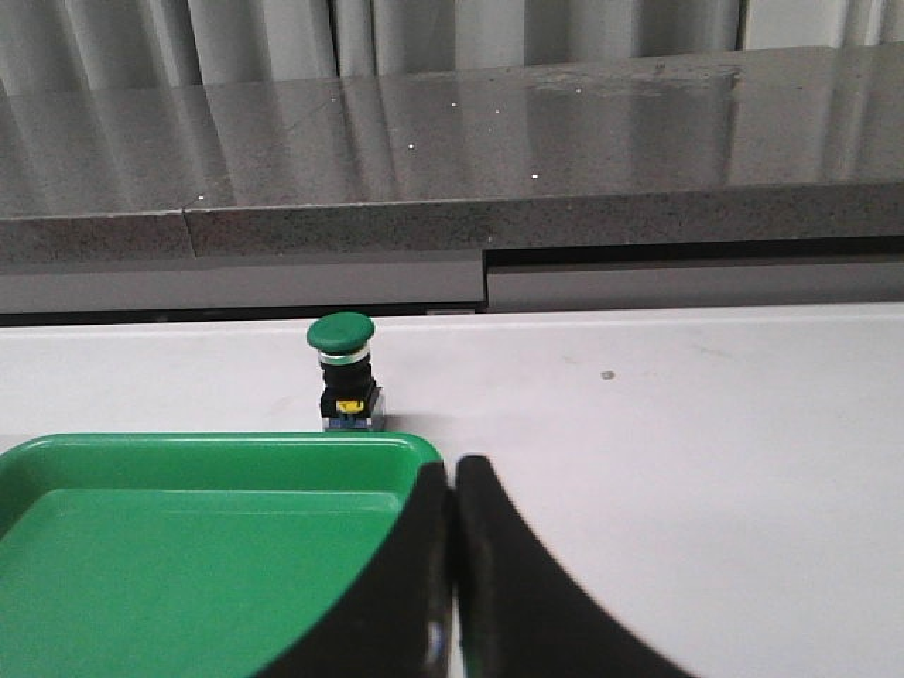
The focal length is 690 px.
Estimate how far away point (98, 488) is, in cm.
39.9
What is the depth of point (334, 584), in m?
0.326
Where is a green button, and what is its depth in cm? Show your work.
Position in the image: (341, 332)
Edge pixels: (307, 333), (372, 333)
Size in the image = 372 − 307 = 65 px
Actual size ≈ 3.6 cm
Distance = focal length × actual size / size in the image = 690 × 3.6 / 65 = 38.2 cm
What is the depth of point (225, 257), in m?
0.546
